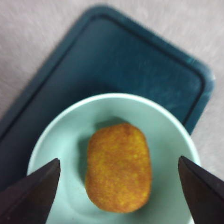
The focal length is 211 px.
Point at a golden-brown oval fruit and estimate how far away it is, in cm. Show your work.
Pixel: (118, 167)
Opposite edges: (118, 124), (118, 212)
Size in the image = 212 - 124 = 88 px
Real size: about 6.8 cm
Depth = focal length * real size / size in the image = 211 * 6.8 / 88 = 16.3 cm
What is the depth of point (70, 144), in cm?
19.6
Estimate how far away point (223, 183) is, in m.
0.090
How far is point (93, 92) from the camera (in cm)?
21.9
